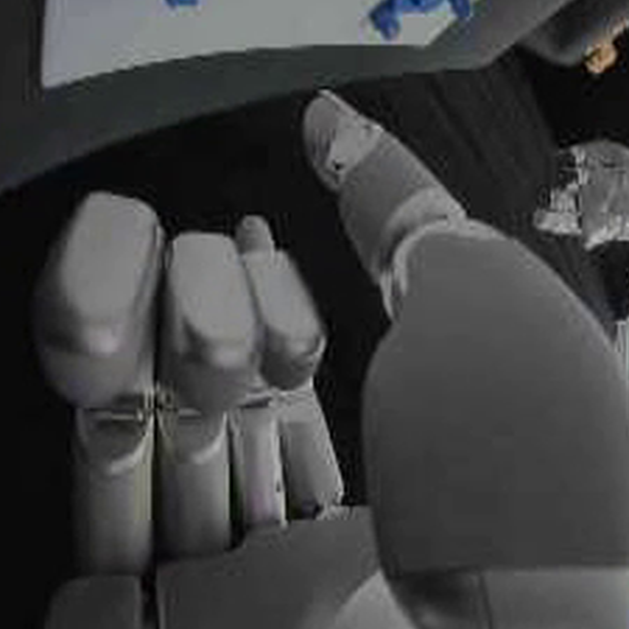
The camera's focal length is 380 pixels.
What depth would a depth sensor at the camera report for the spot at pixel (504,116)? Tell me briefly. Around 61.2 inches.
How far back from the lens is the spot at pixel (364,93)? Tell me briefly. 39.3 inches or so.
So how far away from us is the spot at pixel (504,93) in this picture? Tell me briefly. It's about 64.1 inches away.
Estimate the camera's range to the spot at pixel (417,20). Tell me briefly. 12.3 inches or so.
depth of the spot at pixel (364,48)
Tell me briefly. Approximately 12.9 inches.
Can you tell how far the spot at pixel (568,124) is from the camera? Tell me briefly. Looks like 77.9 inches.
distance from the spot at pixel (250,20) to the spot at pixel (504,93)? Tell me briefly. About 75.0 inches.
